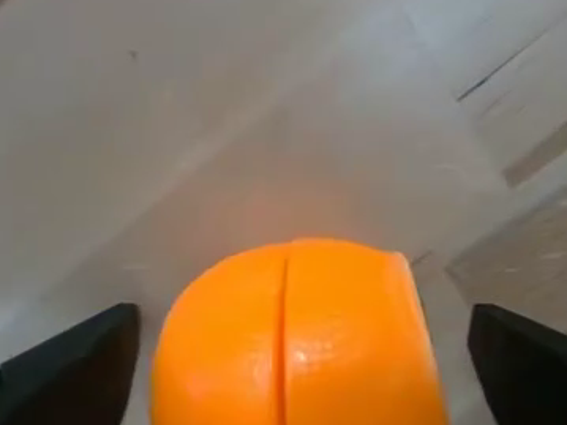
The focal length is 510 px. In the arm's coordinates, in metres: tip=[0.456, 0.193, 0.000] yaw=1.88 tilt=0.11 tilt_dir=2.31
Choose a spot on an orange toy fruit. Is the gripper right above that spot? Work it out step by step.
Orange toy fruit: pixel (302, 419)
Spot straight below the gripper: (316, 330)
Error right in the picture ≈ -0.008 m
Error up in the picture ≈ 0.004 m
Picture right, in the arm's axes = (cos(yaw), sin(yaw)) = (cos(1.88), sin(1.88)) = (-0.304, 0.953)
Picture up, in the arm's axes = (-sin(yaw), cos(yaw)) = (-0.953, -0.304)
Move = error right · picture right + error up · picture up = -0.008 · (-0.304, 0.953) + 0.004 · (-0.953, -0.304) = (-0.001, -0.009) m
Target = tip + move = (0.456, 0.193) + (-0.001, -0.009) = (0.455, 0.184) m
Length of the move = √((-0.001)² + (-0.009)²) = 0.009 m
Lined up (within 0.02 m)? 0.009 < 0.02, so yes
